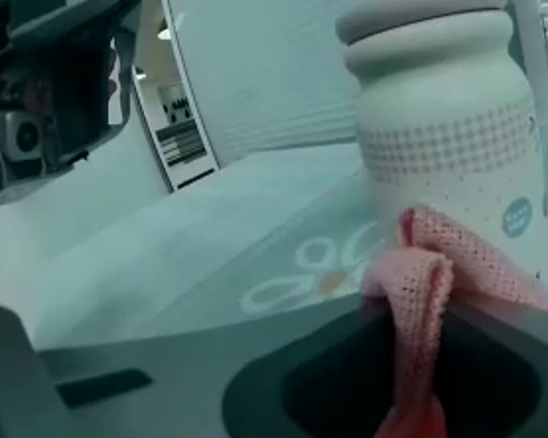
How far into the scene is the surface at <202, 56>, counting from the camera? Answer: About 95.9 cm
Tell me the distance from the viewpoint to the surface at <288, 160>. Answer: About 68.5 cm
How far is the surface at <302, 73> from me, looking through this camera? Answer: About 65.1 cm
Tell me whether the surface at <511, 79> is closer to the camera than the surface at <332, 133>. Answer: Yes
